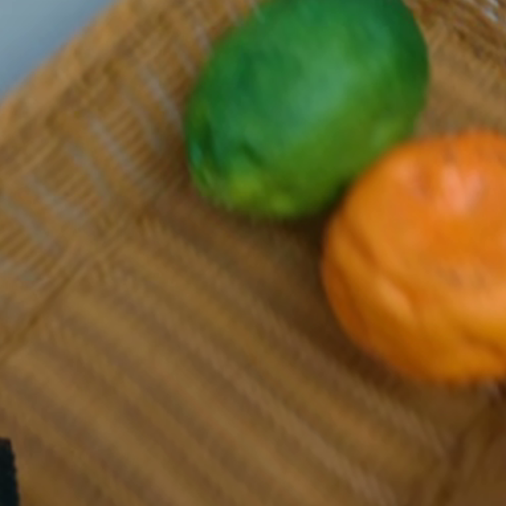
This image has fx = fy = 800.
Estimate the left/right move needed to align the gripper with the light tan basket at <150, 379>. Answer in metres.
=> Left: 0.034 m.
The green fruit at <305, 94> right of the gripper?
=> Yes.
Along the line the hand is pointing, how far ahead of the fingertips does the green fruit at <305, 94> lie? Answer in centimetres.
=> 11.1 cm.
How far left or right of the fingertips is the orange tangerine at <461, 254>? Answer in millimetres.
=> Right: 50 mm.
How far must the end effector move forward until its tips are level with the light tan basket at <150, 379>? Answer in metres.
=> 0.113 m.
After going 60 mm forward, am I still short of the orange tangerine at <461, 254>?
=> Yes.
